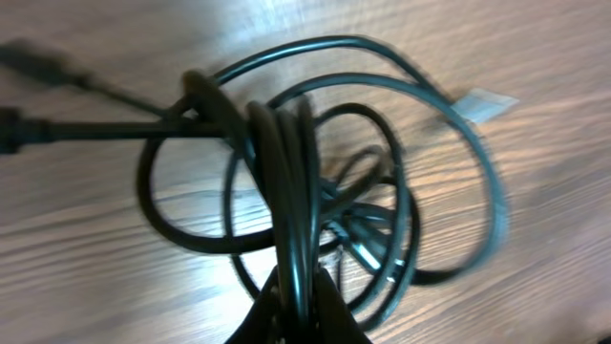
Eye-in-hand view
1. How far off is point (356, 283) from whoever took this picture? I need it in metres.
0.236 metres
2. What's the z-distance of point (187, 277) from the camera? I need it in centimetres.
18.9 centimetres
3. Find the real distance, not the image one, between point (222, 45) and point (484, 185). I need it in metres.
0.212 metres
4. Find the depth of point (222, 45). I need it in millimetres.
146 millimetres
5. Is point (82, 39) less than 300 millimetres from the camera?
yes
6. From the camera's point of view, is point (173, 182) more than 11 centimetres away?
yes
